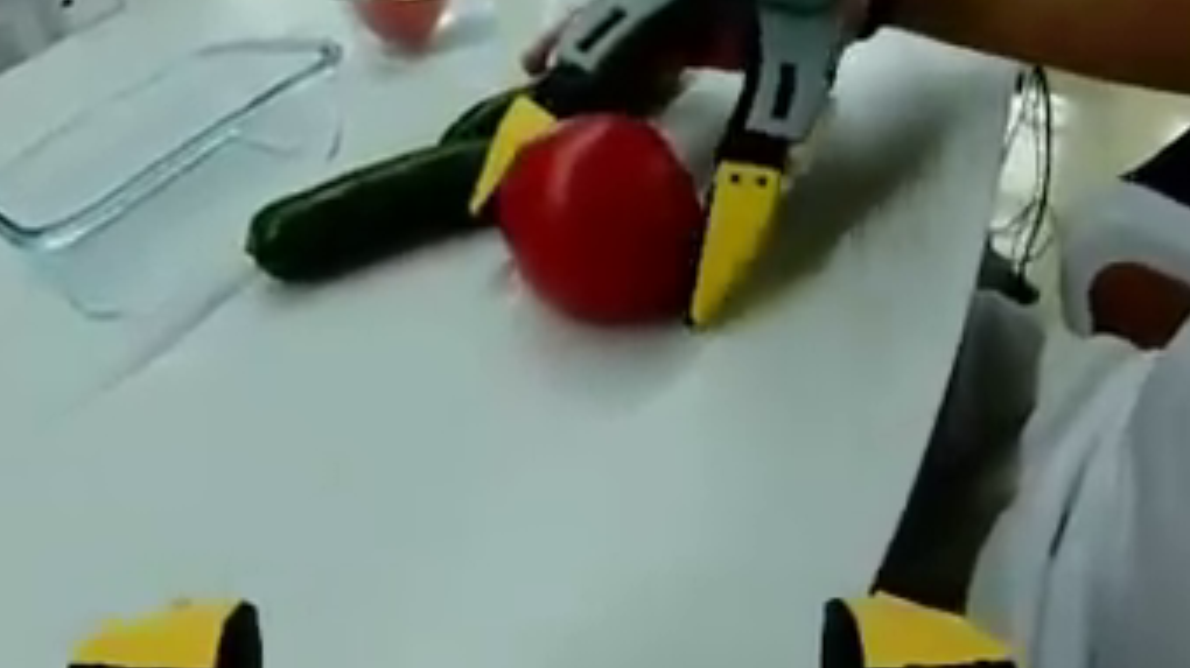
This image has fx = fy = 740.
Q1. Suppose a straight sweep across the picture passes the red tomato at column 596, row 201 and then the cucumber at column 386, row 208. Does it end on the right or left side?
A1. left

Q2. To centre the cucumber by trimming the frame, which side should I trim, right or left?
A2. right

